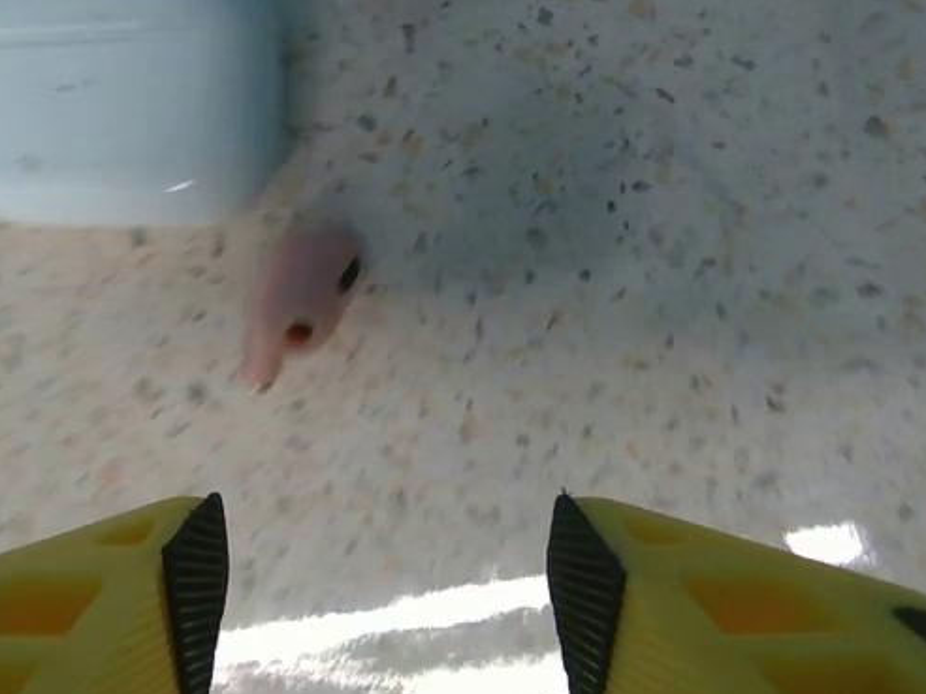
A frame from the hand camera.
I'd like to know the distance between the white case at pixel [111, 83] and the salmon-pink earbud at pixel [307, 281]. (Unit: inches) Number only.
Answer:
1.7
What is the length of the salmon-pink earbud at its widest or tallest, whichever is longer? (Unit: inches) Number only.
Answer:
1.3
